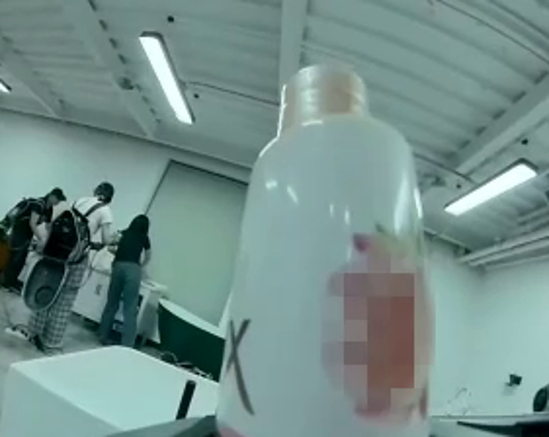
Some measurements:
Taking depth into account, what's the distance between the spot at <161, 55> and the spot at <151, 102>, in meters? Leave out the unit.
1.61

In three-dimensional space, how far apart are the spot at <79, 184> and the spot at <51, 80>, in meters? Leave out the unit.
1.64

Along the viewing direction, how far away is the spot at <51, 80>, in meters? Leave out the unit.
3.83

